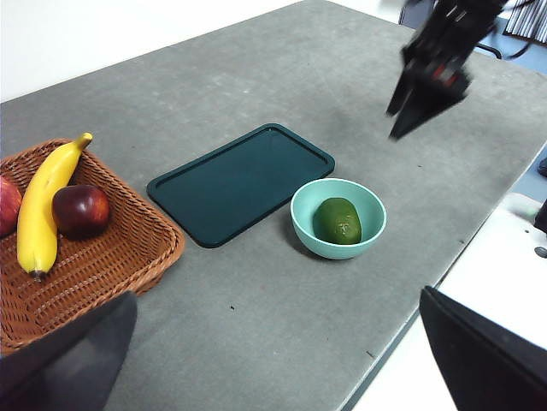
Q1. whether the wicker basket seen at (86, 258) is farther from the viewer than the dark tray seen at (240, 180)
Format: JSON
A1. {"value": false}

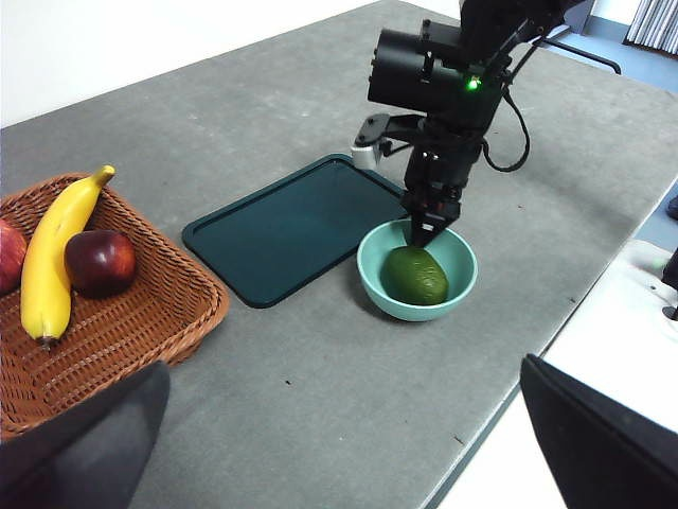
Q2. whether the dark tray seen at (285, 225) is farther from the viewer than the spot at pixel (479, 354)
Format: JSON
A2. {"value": true}

